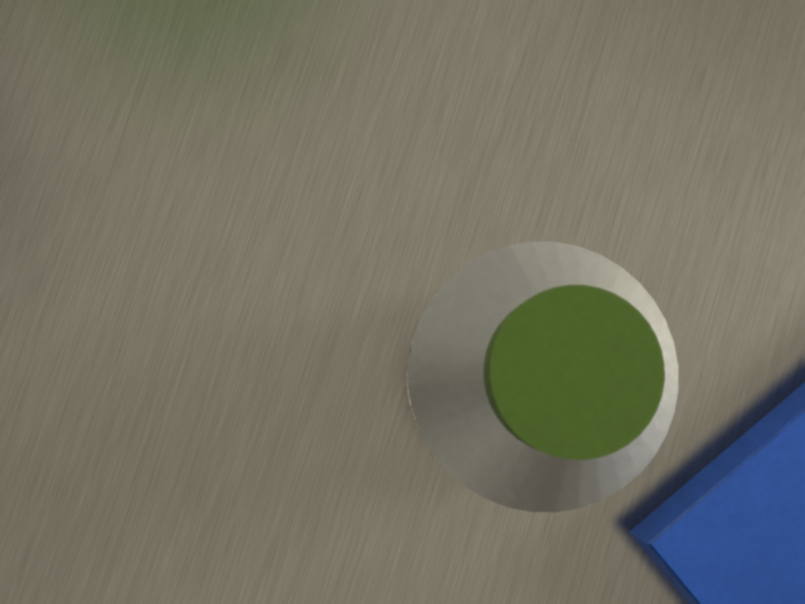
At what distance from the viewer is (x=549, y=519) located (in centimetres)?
28.3

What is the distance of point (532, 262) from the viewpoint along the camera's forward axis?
192 millimetres

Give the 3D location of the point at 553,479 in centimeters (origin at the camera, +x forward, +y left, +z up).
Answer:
(18.4, -3.0, -3.5)

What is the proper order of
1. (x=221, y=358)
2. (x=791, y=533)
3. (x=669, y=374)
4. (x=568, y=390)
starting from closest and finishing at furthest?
(x=568, y=390), (x=669, y=374), (x=791, y=533), (x=221, y=358)

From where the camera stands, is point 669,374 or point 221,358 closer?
point 669,374

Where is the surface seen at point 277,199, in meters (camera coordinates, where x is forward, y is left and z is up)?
(0.292, 0.039, 0.032)

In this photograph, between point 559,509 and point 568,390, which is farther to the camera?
point 559,509

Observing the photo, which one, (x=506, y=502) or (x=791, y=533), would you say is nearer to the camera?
(x=506, y=502)

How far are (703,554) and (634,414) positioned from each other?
0.12m

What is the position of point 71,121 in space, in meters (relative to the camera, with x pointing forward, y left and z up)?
(0.295, 0.104, 0.057)

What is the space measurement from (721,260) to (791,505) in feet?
0.25

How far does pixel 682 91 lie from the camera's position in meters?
0.29

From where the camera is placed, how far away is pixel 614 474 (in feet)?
0.62

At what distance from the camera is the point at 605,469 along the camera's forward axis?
0.609 ft

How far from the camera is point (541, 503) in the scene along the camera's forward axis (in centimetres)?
19.3

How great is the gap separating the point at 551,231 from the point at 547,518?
88 mm

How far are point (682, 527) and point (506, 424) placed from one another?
12.2 centimetres

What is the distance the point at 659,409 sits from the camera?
189mm

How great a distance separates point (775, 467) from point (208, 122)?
0.20 m

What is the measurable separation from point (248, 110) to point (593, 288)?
0.547 ft

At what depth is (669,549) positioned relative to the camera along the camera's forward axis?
10.25 inches

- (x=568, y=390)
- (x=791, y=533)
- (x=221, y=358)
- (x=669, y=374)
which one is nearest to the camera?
(x=568, y=390)

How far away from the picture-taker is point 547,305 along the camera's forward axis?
0.16 metres
